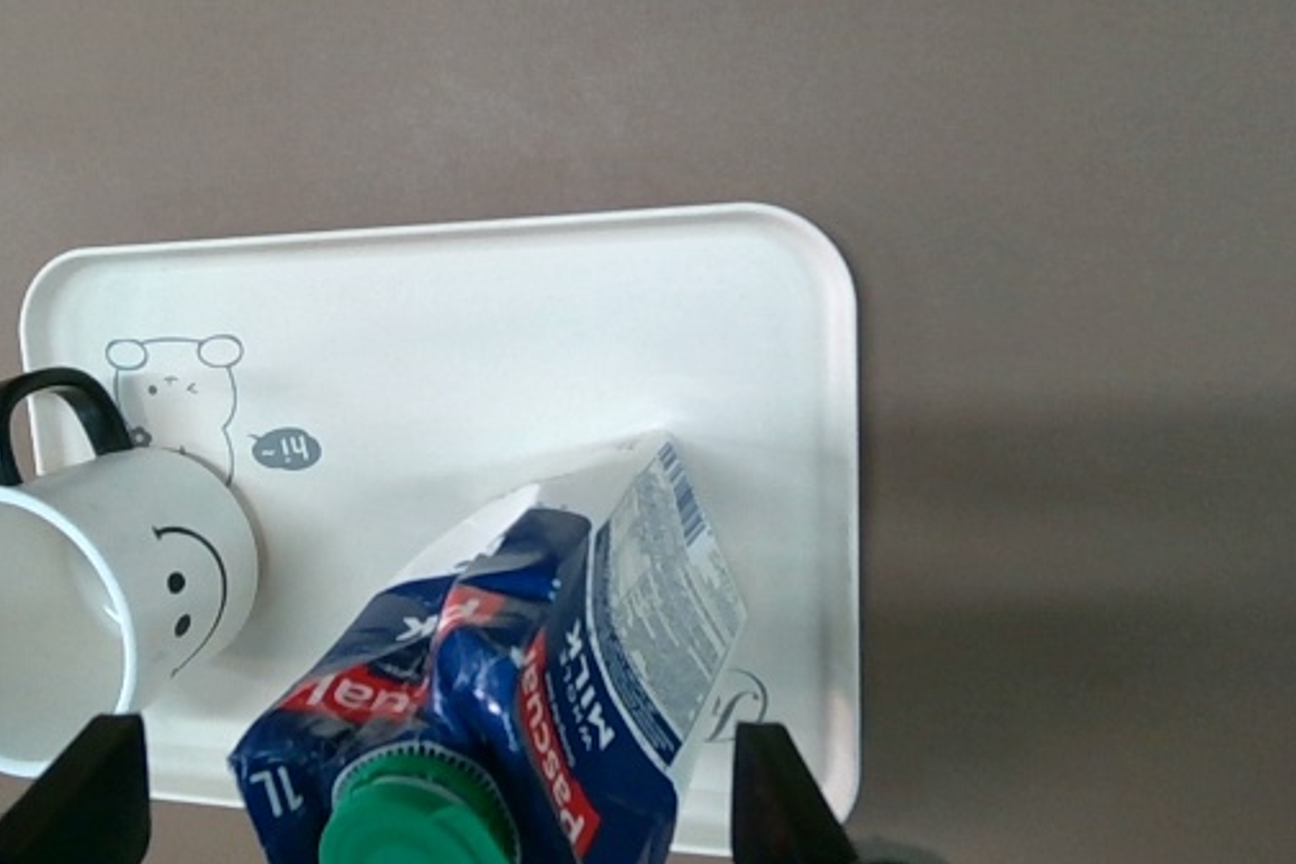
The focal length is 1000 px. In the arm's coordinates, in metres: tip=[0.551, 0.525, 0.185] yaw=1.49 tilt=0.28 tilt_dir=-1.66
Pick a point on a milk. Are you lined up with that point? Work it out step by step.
Milk: at (523, 741)
Spot straight below the gripper: (450, 746)
Offset right in the picture ≈ 0.013 m
Offset up in the picture ≈ 0.003 m
Picture right, in the arm's axes = (cos(yaw), sin(yaw)) = (cos(1.49), sin(1.49)) = (0.081, 0.997)
Picture up, in the arm's axes = (-sin(yaw), cos(yaw)) = (-0.997, 0.081)
Move = offset right × picture right + offset up × picture up = 0.013 × (0.081, 0.997) + 0.003 × (-0.997, 0.081) = (-0.002, 0.013) m
Target = tip + move = (0.551, 0.525) + (-0.002, 0.013) = (0.549, 0.538) m
Distance to move = √((-0.002)² + 0.013²) = 0.013 m
Lined up (within 0.02 m)? 0.013 < 0.02, so yes
